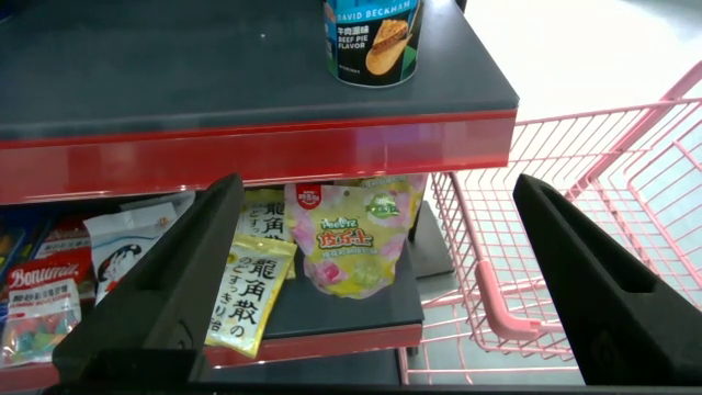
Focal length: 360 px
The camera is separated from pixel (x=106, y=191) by 9.4 inches.
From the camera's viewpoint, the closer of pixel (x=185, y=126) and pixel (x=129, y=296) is pixel (x=129, y=296).
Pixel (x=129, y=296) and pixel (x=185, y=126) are 7.1 inches apart.
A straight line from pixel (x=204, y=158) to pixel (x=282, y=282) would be 15.0 inches long.
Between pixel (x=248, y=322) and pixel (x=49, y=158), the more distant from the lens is pixel (x=248, y=322).
